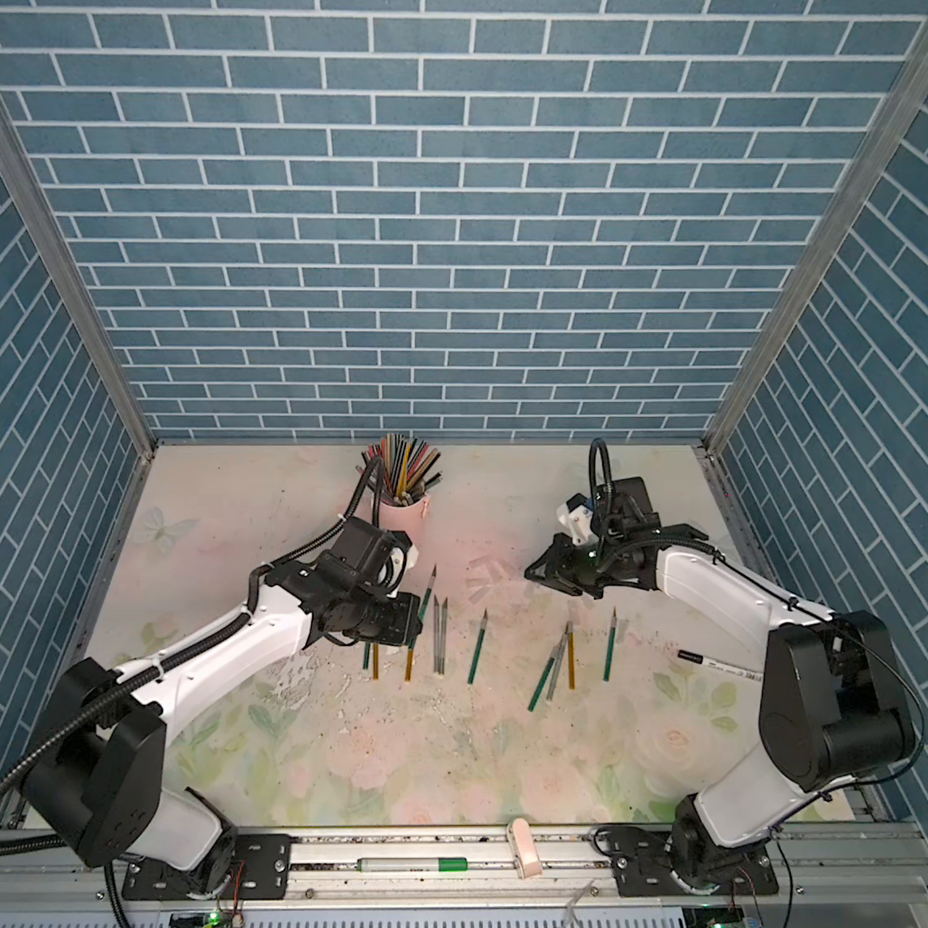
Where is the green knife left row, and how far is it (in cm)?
(476, 668), 92.5 cm
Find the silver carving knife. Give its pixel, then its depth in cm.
(553, 668), 92.5 cm
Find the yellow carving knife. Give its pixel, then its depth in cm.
(568, 630), 96.7 cm
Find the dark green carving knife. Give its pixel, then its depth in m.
(547, 668), 0.925 m
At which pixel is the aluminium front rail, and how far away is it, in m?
(5, 899), 0.742 m
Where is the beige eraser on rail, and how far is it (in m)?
(528, 853), 0.739 m
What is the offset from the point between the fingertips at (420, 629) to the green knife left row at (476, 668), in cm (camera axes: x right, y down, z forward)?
8.8, 8.0, 8.9
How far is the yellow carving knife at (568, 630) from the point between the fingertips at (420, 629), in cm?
27.7
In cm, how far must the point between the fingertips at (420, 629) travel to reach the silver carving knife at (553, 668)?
24.0
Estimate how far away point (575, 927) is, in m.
0.716
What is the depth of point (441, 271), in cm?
98.2
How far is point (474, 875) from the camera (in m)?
0.748
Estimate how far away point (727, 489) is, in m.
1.225
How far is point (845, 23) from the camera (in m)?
0.734
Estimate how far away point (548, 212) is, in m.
0.907
